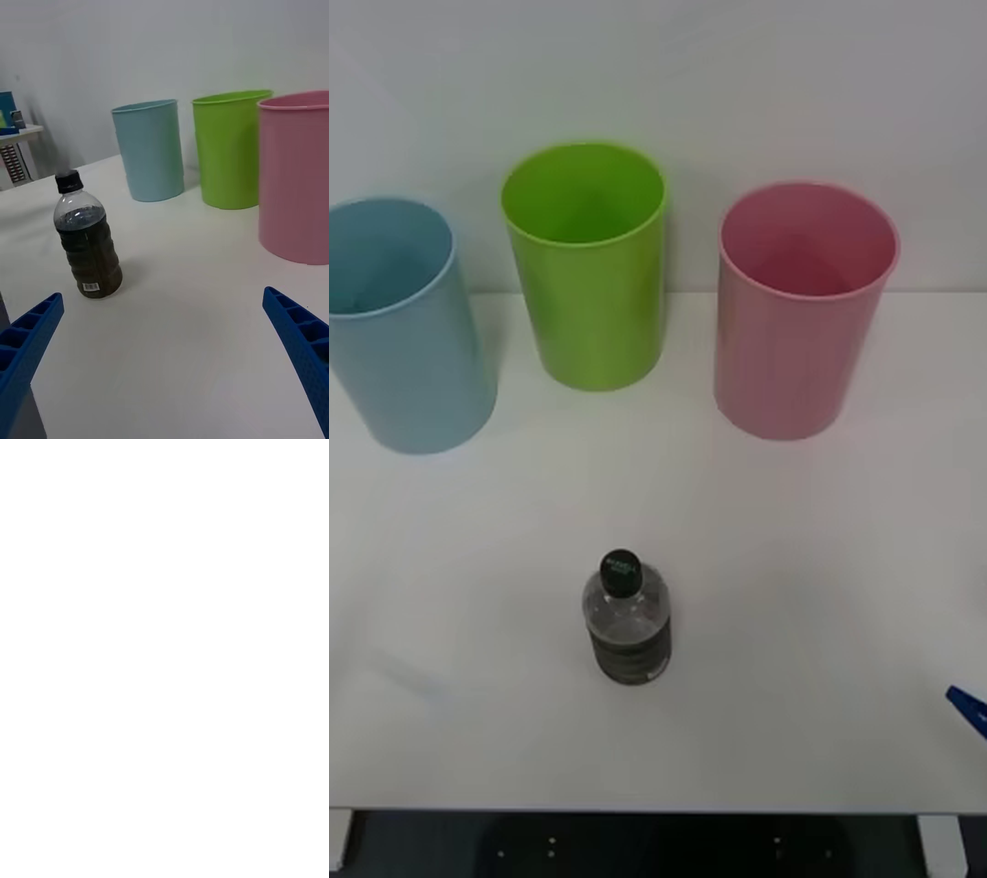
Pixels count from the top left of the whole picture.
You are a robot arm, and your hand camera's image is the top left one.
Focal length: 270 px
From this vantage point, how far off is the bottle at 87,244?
13.8 in

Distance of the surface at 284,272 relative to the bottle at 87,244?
11.1 in

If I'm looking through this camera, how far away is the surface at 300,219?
14.8 in

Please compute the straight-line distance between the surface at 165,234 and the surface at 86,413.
13.0 in

